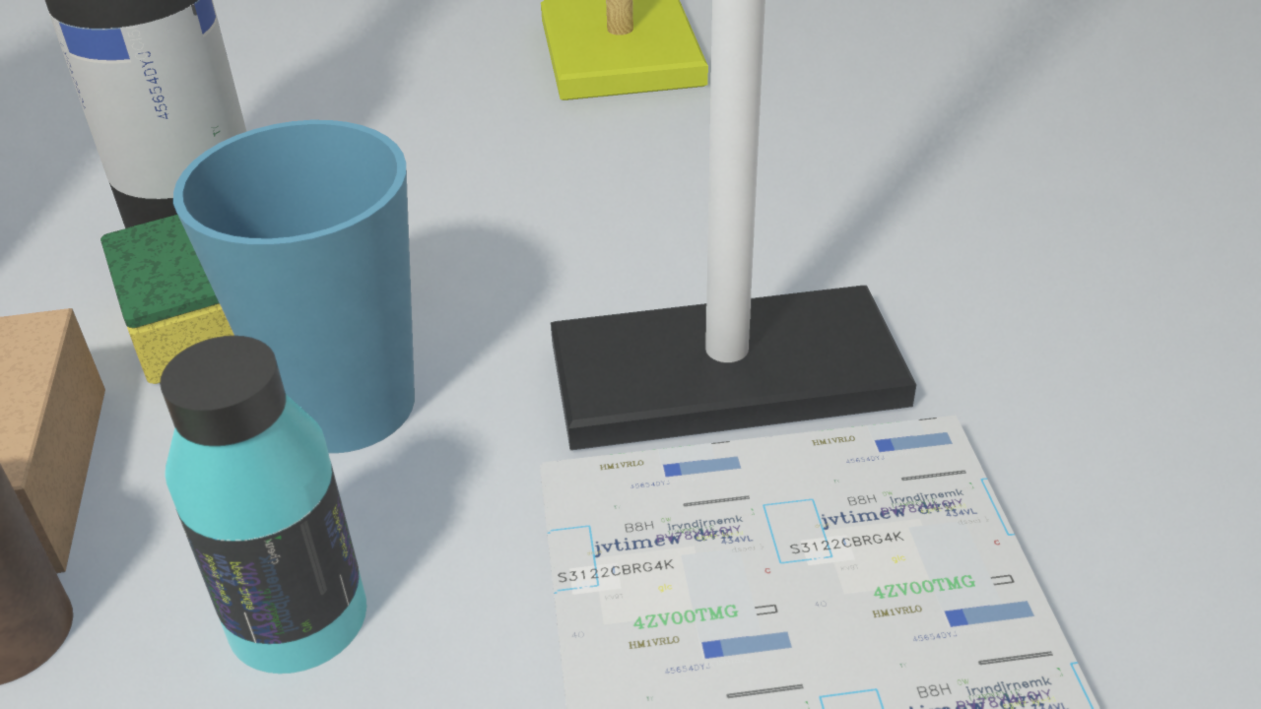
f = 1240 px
(1) The bottle seen at column 260, row 507 is how far from the camera in cm? A rough figure will do. Write numbers in words.
Solution: thirty-three centimetres
(2) Of the cup seen at column 317, row 279 and point column 425, row 72, which sits deeper in the scene?
Solution: point column 425, row 72
(3) Would you say point column 614, row 296 sits under 30 centimetres away from the camera?
Solution: no
(4) the depth at point column 267, row 455 in cm? A rough figure will do. Write numbers in words.
Solution: thirty-three centimetres
(5) Depth check: which is nearer the camera, point column 585, row 122 or point column 73, row 377?
Solution: point column 73, row 377
